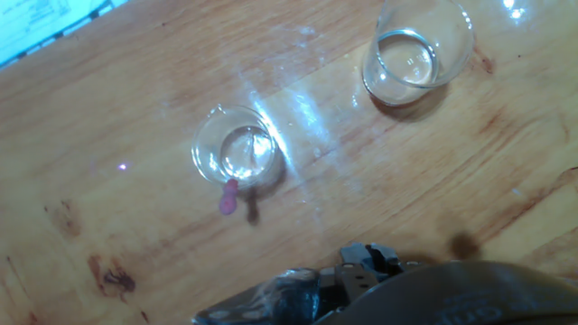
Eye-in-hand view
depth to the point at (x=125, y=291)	432 millimeters
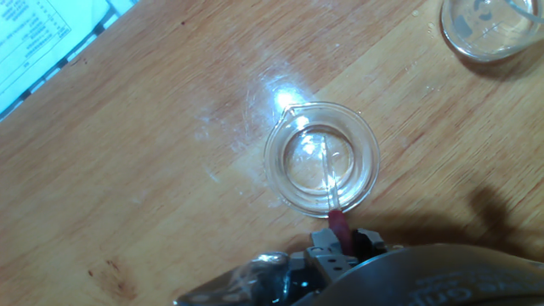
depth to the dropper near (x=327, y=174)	326 millimeters
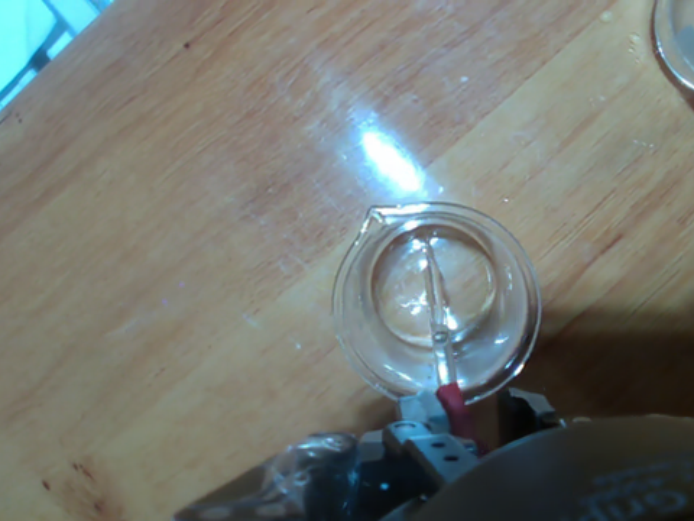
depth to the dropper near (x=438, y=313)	314 millimeters
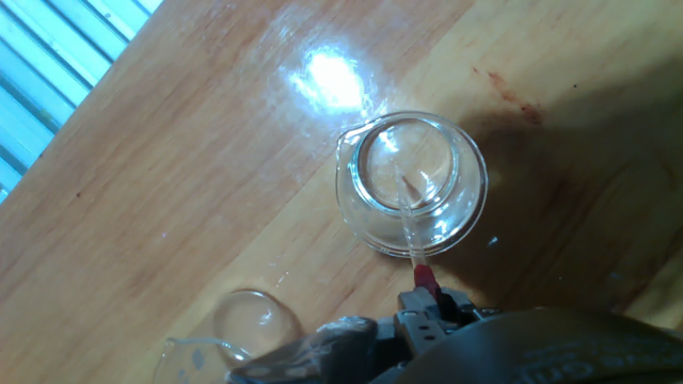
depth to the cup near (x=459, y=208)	310 millimeters
